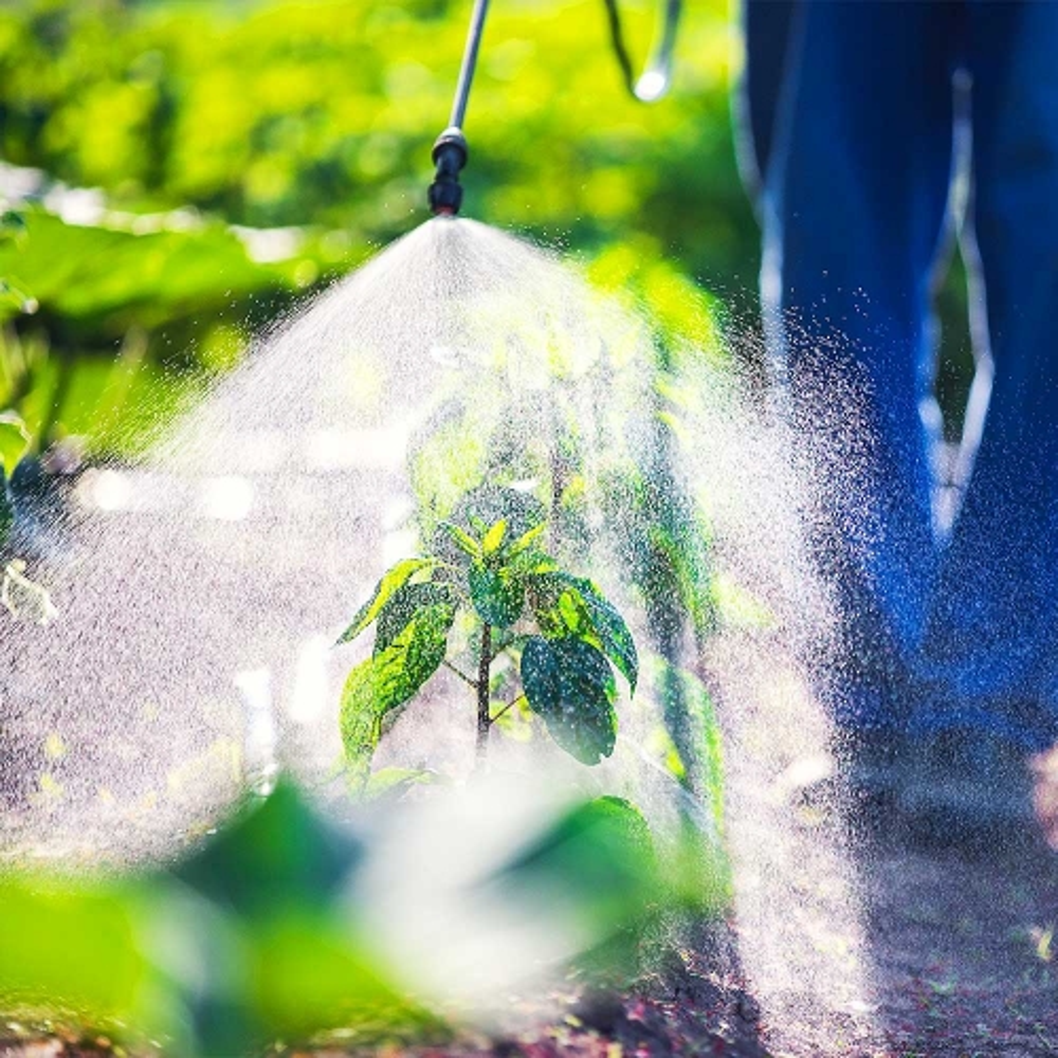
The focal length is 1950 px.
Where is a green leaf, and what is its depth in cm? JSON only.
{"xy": [390, 682], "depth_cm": 116.4}
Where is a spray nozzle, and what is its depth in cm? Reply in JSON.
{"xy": [447, 172], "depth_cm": 137.0}
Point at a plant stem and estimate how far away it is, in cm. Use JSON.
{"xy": [483, 690], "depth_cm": 121.6}
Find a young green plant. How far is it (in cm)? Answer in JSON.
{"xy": [491, 625], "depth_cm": 120.3}
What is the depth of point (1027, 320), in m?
1.70
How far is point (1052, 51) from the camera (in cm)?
174.1
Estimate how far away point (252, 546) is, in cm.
144.5
